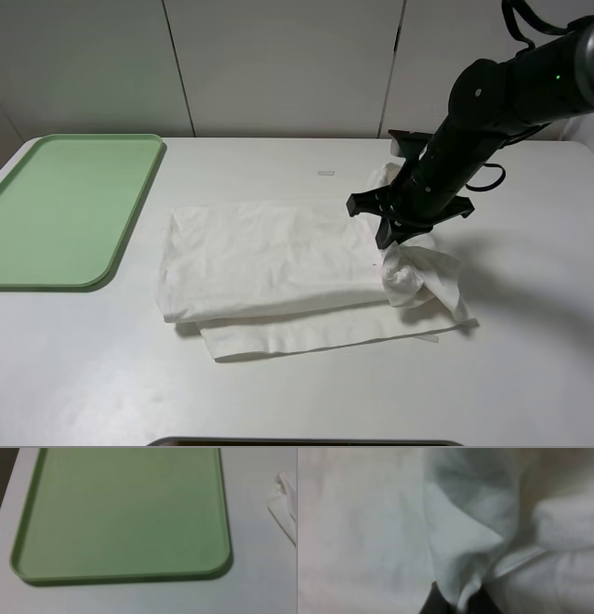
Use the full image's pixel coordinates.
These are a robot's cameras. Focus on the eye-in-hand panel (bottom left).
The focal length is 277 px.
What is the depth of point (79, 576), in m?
0.334
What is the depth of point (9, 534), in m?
0.377
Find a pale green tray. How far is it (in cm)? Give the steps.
Pixel: (120, 510)
Edges: (21, 517), (227, 517)
Size in pixels = 227 - 21 = 206 px
Actual size ≈ 27.6 cm
Distance = focal length × actual size / size in pixels = 277 × 27.6 / 206 = 37.1 cm
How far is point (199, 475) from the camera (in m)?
0.397
